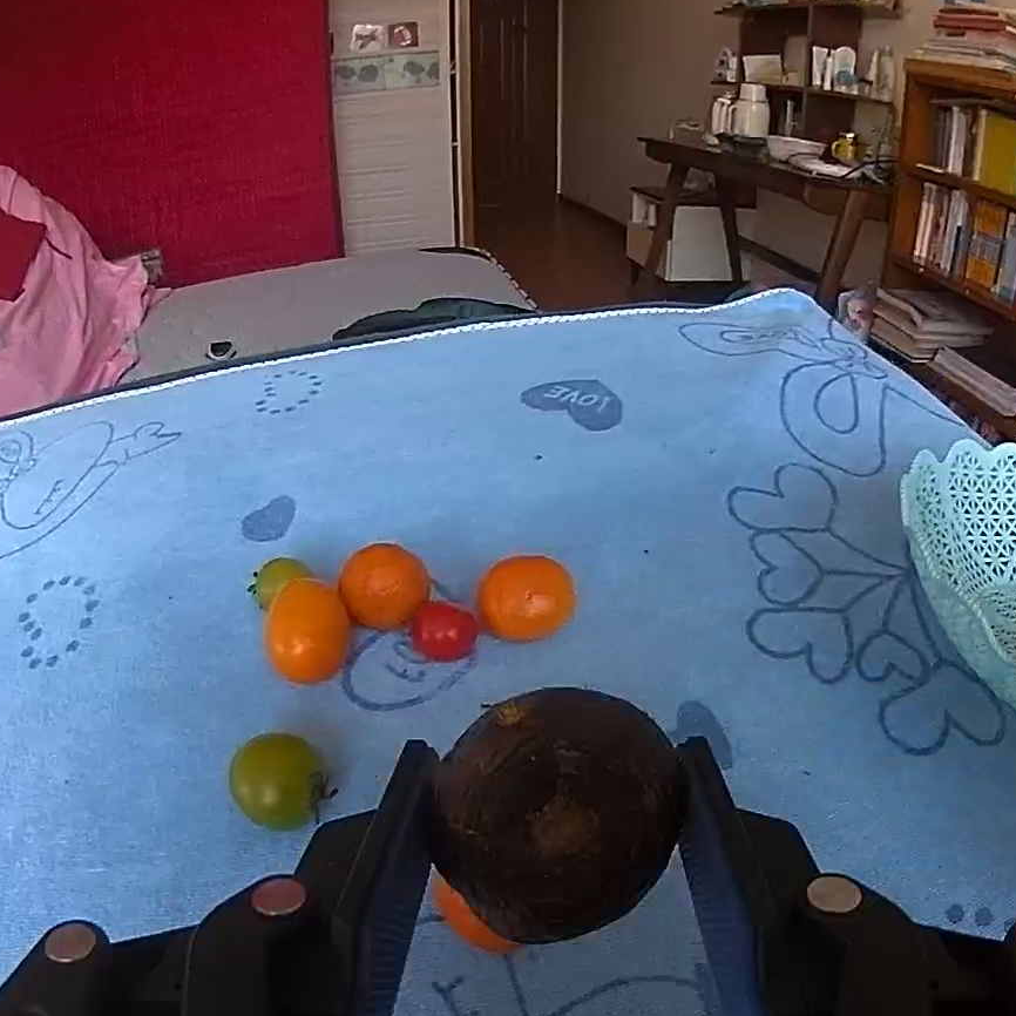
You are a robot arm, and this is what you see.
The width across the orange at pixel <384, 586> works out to 38 mm.
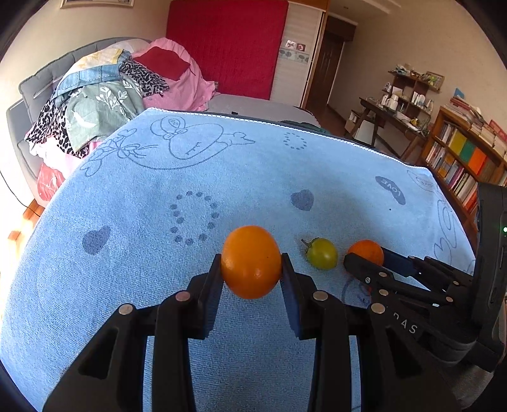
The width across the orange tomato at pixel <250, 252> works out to 34 mm.
